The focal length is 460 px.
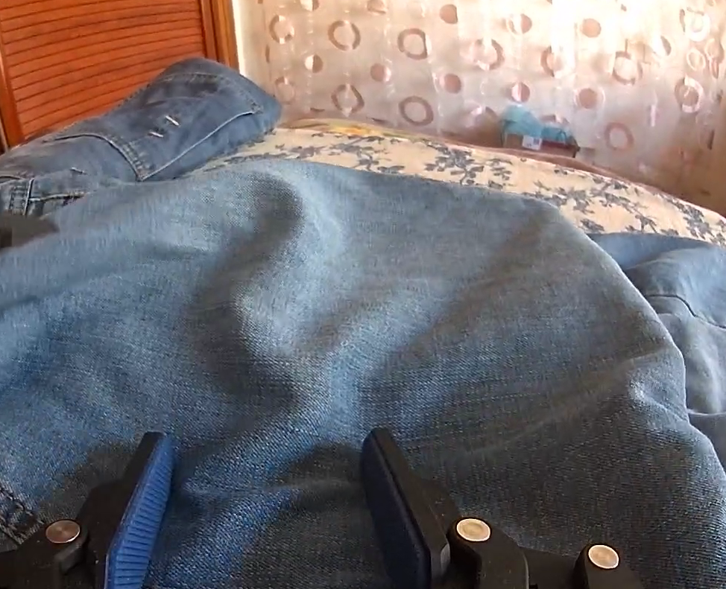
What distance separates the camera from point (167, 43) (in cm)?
98.9

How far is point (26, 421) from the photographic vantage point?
0.102m

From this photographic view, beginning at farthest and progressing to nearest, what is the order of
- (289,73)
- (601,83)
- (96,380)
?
(289,73)
(601,83)
(96,380)

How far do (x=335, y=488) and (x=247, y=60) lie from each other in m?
2.415

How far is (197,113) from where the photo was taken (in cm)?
33.4

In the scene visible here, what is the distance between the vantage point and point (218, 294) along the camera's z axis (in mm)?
137

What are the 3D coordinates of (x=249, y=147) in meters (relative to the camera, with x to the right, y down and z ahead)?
(-0.100, -0.137, 0.400)

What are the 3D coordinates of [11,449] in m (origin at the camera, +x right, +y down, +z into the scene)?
(-0.095, 0.043, 0.094)

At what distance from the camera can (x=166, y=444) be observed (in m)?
0.097

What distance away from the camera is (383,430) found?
0.107 meters

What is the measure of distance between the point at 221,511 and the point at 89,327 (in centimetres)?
7.3

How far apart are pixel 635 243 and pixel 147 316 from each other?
0.265 metres

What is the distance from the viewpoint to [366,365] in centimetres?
13.1

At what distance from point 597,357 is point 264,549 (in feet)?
0.350

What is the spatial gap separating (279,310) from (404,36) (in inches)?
80.62

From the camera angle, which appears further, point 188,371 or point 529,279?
point 529,279

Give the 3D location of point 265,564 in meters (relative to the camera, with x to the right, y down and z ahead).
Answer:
(-0.018, 0.058, 0.084)

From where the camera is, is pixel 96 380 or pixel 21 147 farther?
pixel 21 147

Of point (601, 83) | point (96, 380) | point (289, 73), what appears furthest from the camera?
point (289, 73)

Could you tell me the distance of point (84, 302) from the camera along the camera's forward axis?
5.00 inches

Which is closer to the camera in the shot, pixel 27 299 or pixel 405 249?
pixel 27 299

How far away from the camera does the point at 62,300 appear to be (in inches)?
4.90

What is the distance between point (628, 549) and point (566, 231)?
12.8 cm
